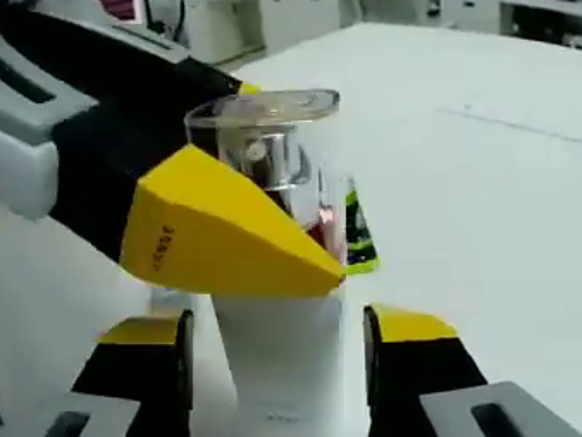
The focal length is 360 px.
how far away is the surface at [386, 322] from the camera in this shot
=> Close to 3.9 inches.
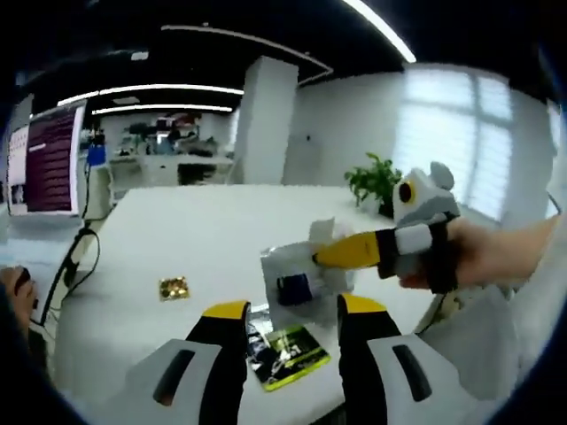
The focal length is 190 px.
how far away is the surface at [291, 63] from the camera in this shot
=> Close to 105.9 inches.
